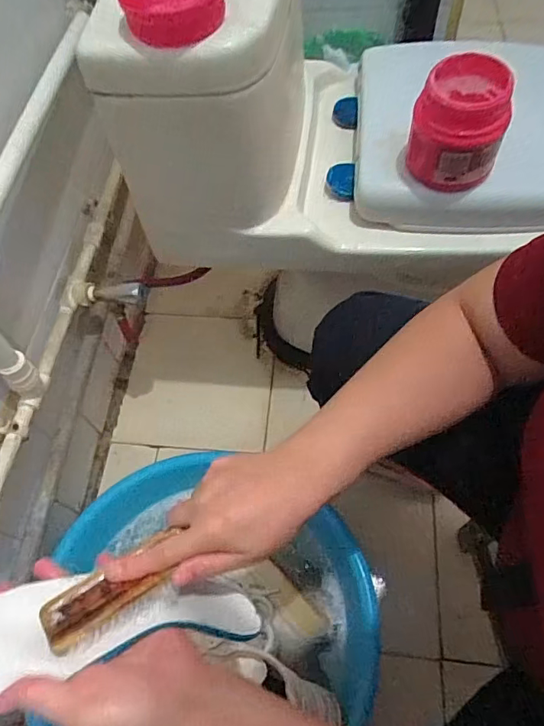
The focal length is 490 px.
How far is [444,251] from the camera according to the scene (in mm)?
627

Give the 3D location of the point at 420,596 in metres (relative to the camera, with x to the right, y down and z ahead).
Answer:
(0.238, 0.374, 0.793)

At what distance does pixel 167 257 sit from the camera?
0.685 m

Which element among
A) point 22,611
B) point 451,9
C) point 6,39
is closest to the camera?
point 22,611

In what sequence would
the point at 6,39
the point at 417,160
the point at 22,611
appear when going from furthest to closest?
the point at 6,39, the point at 417,160, the point at 22,611

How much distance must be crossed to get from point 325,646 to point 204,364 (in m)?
0.562

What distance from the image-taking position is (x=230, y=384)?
3.312ft

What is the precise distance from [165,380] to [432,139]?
67.5 cm

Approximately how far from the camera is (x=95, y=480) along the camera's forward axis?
908 mm

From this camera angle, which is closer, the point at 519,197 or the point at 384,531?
the point at 519,197

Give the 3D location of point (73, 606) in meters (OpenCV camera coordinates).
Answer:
(-0.136, 0.167, 0.340)

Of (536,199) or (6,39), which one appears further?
(6,39)

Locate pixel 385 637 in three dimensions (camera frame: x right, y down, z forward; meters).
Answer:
(0.175, 0.424, 0.763)

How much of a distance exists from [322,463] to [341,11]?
1.140 metres

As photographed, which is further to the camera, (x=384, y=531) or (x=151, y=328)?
(x=151, y=328)

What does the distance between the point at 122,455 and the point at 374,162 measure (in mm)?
665

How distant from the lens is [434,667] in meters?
0.732

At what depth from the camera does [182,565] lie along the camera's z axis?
357mm

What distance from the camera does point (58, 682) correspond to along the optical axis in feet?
1.018

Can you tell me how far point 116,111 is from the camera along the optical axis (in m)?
0.497

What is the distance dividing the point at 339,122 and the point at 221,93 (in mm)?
321

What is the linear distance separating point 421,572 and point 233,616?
0.519m

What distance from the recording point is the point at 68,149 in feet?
2.564
